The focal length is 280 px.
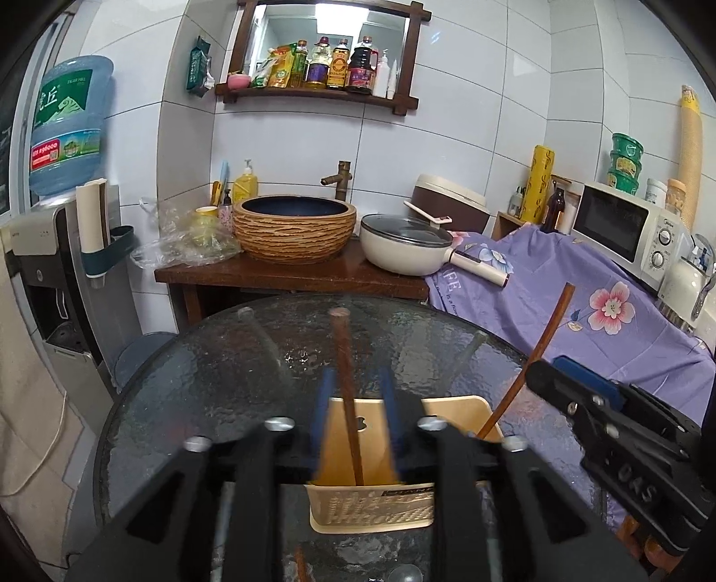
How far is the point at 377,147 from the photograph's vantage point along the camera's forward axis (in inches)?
37.67

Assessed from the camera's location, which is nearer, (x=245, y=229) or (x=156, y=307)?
(x=245, y=229)

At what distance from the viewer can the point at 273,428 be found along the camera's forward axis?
7.5 centimetres

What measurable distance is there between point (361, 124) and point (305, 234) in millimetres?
578

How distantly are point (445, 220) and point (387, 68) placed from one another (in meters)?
0.625

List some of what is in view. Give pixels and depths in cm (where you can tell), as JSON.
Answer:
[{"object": "basket", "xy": [372, 506], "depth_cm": 15.4}, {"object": "round glass table", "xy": [188, 385]}]

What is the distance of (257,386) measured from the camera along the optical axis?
37.5 cm

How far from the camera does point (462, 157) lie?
998 mm

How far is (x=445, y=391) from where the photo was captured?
0.417m

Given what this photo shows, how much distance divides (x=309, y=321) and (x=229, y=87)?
0.897 metres

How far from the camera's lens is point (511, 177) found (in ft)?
3.445

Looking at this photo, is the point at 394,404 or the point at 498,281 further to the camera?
the point at 498,281

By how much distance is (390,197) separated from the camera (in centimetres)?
106.5

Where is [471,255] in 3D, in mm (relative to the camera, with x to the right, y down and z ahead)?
(329, -131, 736)

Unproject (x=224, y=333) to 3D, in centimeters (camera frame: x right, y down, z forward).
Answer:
(-24.5, 5.9, 46.6)

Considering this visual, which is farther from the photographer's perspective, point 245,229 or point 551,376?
point 245,229

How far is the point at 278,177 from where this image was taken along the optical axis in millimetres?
971

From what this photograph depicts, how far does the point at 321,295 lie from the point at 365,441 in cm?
45.6
